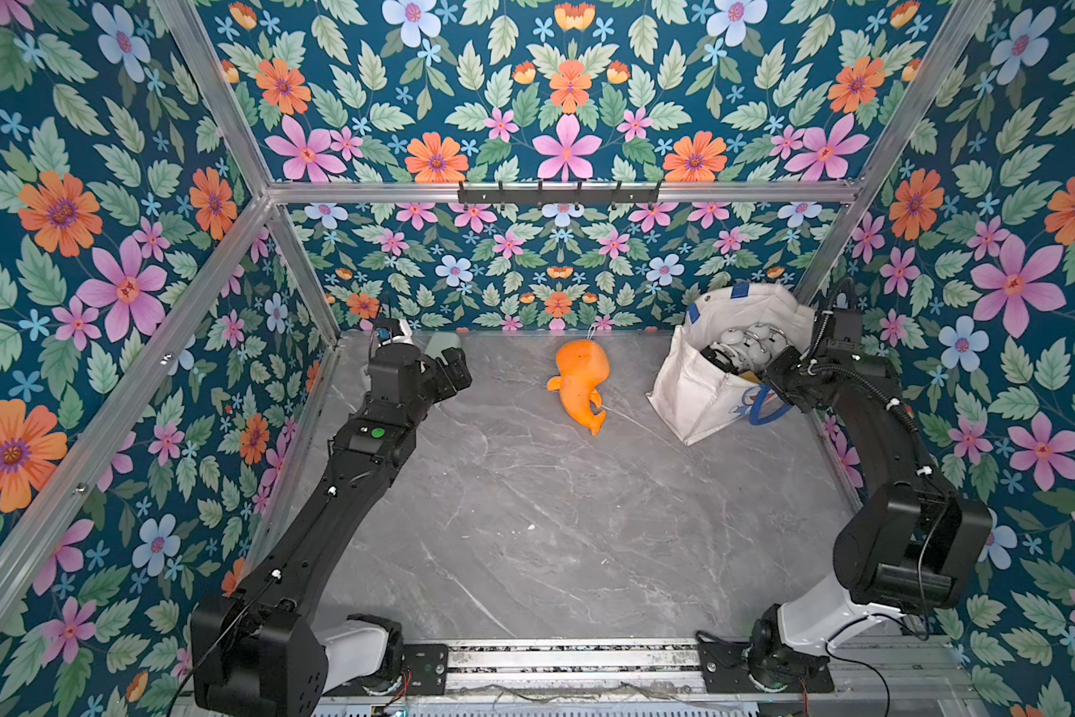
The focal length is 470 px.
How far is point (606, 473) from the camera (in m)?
0.98
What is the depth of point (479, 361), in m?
1.17
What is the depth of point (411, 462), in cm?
100.8
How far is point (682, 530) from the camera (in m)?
0.91
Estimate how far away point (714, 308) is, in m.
1.02
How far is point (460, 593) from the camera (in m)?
0.84
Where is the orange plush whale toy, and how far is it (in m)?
(583, 365), 1.054 m
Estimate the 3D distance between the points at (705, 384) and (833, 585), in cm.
41.4
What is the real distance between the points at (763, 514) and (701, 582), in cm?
19.8
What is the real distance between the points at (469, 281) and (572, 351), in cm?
30.9
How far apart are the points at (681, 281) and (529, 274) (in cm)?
37.1
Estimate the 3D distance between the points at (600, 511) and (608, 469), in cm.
9.3
